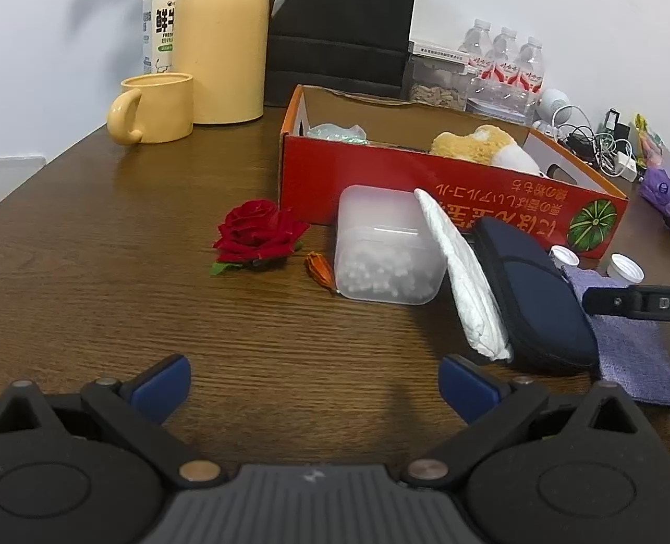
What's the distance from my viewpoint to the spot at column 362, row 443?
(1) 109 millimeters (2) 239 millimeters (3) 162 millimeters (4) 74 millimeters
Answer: (3)
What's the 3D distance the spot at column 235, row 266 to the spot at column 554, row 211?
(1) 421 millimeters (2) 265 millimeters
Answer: (2)
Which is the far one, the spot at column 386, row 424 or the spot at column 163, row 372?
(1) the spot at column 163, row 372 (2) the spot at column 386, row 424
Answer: (2)
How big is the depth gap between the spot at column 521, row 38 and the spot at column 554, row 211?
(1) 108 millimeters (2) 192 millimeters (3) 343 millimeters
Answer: (3)
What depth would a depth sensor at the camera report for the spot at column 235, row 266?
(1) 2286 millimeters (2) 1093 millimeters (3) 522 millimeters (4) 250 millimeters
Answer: (4)
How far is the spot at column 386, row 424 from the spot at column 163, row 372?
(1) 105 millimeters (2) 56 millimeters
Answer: (1)
